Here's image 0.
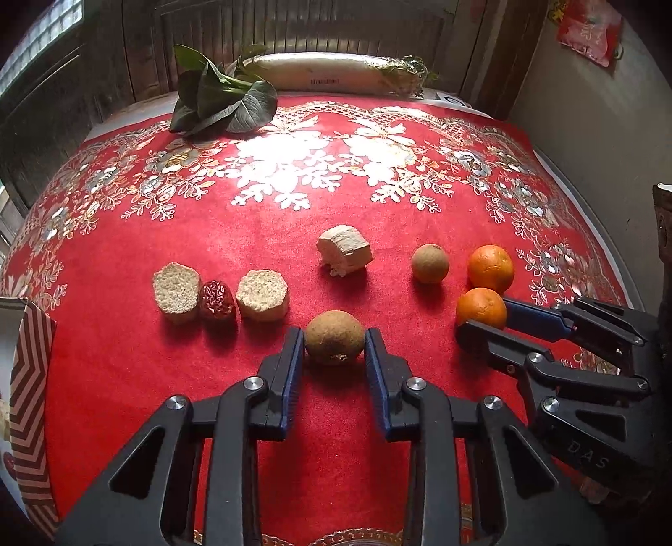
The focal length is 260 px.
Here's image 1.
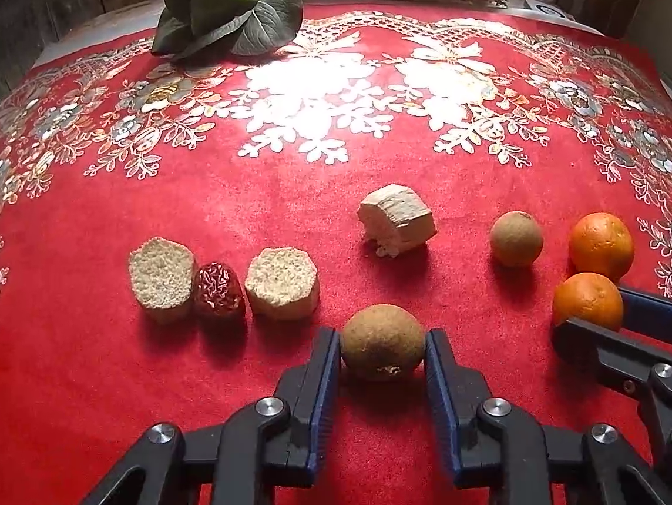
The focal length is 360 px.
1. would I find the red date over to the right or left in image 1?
left
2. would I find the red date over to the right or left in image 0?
left
